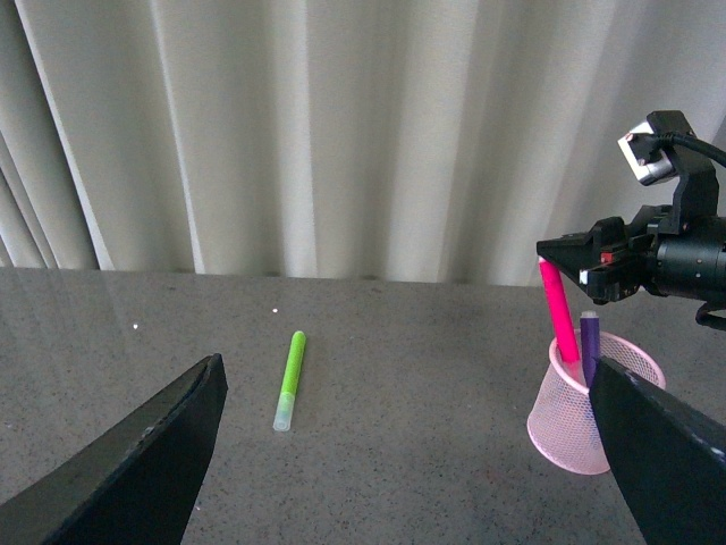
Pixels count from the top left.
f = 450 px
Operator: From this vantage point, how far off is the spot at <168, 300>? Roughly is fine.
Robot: It's 23 inches away.
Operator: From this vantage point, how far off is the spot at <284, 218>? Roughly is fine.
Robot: It's 25 inches away.
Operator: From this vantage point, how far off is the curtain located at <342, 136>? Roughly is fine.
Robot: It's 22 inches away.
